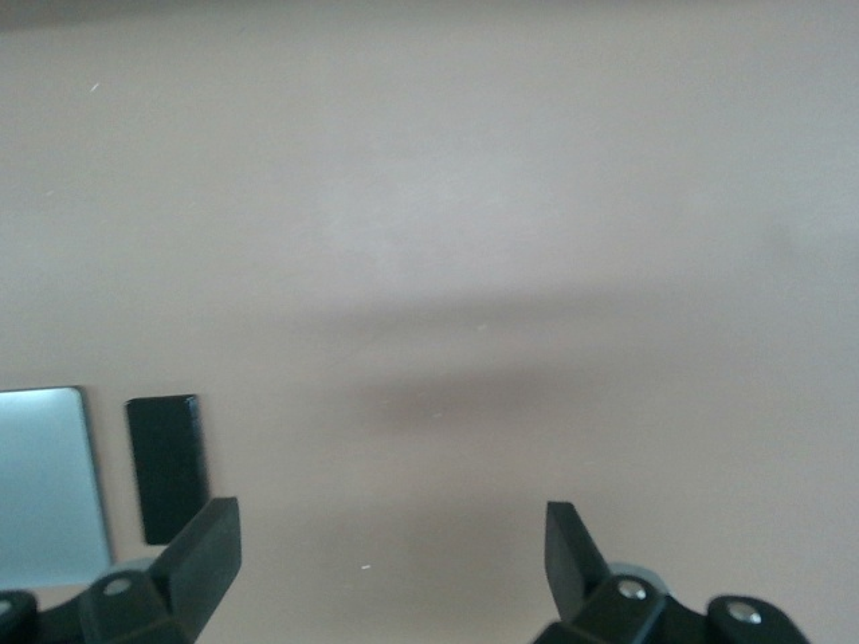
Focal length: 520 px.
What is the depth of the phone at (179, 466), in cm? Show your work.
Real size: about 7.5 cm
Edge pixels: (135, 473), (206, 463)
Size in the image = sqrt((206 - 135)^2 + (473 - 463)^2) = 72 px
Depth = focal length * real size / size in the image = 520 * 7.5 / 72 = 54.2 cm
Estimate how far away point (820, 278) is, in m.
0.499
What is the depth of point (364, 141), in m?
0.489
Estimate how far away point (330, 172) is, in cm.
49.4
